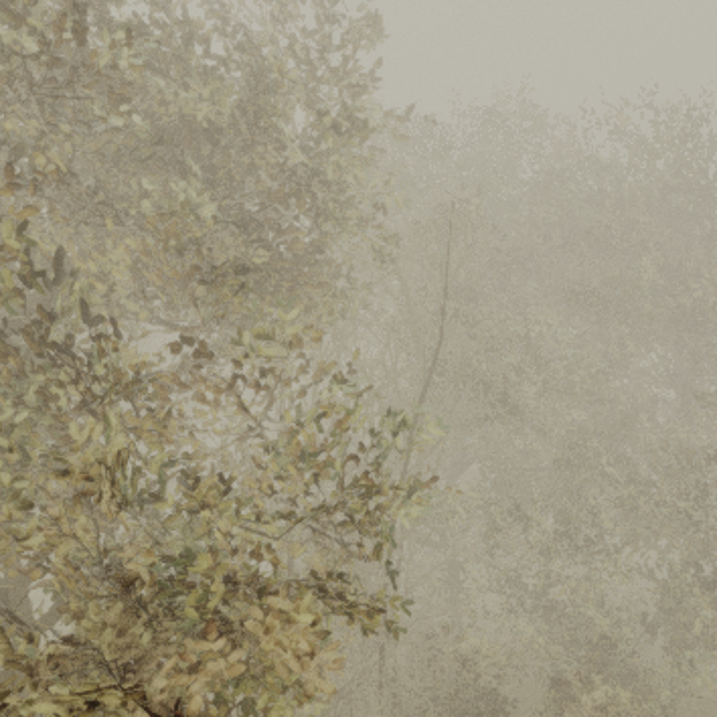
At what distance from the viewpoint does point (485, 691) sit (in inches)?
499

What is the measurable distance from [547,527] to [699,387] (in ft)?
24.8

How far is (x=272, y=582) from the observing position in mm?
5135

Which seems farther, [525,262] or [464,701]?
[525,262]

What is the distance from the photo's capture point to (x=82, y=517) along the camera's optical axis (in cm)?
450

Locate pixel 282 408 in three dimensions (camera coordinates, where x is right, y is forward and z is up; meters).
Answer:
(-1.14, 10.40, -0.82)

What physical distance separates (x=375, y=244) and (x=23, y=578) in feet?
19.3

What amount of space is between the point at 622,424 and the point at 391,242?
10.3m

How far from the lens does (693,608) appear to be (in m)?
13.4

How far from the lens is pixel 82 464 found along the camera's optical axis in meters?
3.55

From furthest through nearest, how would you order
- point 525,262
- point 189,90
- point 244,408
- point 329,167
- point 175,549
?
point 525,262 → point 329,167 → point 189,90 → point 175,549 → point 244,408

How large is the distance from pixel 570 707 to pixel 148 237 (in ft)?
35.5

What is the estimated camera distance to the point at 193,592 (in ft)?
14.9

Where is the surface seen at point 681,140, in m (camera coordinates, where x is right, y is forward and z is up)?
(7.21, 14.01, 4.79)

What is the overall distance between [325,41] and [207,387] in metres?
5.38

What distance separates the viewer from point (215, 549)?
5.28 meters

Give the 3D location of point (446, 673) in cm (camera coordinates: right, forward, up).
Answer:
(180, 1244, -628)

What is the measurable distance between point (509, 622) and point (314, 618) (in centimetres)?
1244

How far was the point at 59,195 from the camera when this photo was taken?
6354mm

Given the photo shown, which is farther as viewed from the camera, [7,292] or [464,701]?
[464,701]

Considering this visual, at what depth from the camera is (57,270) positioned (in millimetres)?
4882

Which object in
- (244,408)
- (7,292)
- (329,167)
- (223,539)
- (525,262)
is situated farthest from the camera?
(525,262)

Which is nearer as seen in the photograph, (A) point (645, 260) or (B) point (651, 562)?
(A) point (645, 260)
